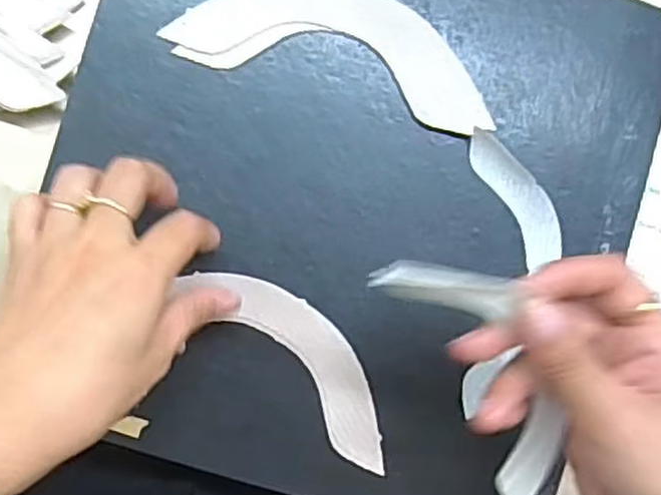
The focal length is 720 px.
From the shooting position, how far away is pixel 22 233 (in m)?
0.298

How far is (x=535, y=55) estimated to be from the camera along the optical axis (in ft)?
1.300

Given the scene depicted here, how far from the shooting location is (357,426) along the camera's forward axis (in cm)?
37.9

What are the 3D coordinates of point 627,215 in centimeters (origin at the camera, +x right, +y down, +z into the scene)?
(15.7, -1.6, 40.4)

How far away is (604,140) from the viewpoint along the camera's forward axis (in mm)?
402

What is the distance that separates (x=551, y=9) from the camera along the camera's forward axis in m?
0.398

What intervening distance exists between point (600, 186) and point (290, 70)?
0.577 feet

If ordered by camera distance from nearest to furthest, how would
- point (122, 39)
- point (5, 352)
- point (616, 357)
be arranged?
point (5, 352) → point (616, 357) → point (122, 39)

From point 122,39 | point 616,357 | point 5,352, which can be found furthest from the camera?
point 122,39

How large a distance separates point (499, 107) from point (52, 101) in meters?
0.233

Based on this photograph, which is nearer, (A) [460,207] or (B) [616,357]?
(B) [616,357]

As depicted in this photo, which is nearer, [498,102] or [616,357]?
[616,357]

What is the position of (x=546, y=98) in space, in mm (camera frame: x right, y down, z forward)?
(112, -79, 398)

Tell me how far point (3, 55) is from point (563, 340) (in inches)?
11.63

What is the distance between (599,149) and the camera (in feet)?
1.319

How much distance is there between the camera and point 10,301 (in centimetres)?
28.2

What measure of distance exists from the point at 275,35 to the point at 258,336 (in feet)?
0.508

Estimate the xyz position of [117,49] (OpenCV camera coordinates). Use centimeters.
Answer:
(-10.8, -10.0, 35.9)

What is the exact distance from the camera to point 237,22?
14.49 inches

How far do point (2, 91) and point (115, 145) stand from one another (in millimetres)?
65

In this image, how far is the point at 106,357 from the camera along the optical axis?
267 millimetres

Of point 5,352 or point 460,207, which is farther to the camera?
point 460,207

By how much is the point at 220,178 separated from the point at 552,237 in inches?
7.00
